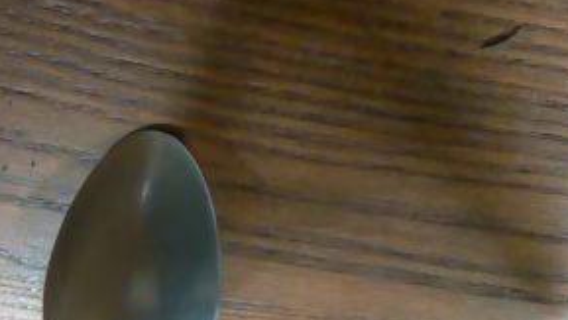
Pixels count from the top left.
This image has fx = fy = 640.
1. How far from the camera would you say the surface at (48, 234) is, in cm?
10.7 centimeters
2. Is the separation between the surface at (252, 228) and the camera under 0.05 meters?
no
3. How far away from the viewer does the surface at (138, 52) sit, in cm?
9.3 centimeters
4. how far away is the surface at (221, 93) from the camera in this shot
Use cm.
9.4 centimeters
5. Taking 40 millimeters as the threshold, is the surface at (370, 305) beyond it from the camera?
yes
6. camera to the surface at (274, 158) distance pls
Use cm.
9.6 centimeters
